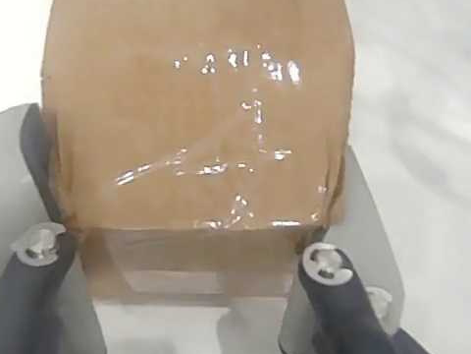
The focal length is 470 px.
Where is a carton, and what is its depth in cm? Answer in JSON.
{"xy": [197, 78], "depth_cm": 11.2}
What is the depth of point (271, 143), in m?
0.108
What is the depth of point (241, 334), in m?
0.165
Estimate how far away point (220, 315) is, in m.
0.168
